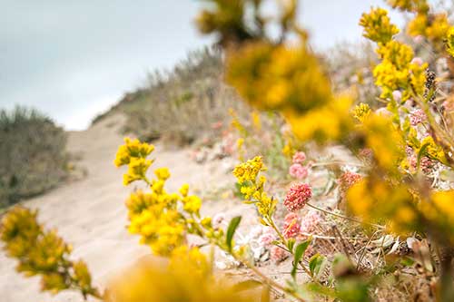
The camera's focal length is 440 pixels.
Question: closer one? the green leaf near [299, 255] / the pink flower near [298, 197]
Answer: The green leaf.

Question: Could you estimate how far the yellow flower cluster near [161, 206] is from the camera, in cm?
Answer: 28.8 cm.

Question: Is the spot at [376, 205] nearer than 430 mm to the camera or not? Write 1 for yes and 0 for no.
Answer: 1

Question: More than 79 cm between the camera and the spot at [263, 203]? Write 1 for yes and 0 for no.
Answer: 0

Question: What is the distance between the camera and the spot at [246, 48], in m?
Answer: 0.235 m.

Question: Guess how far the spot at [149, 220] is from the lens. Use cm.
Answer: 28.0 cm.

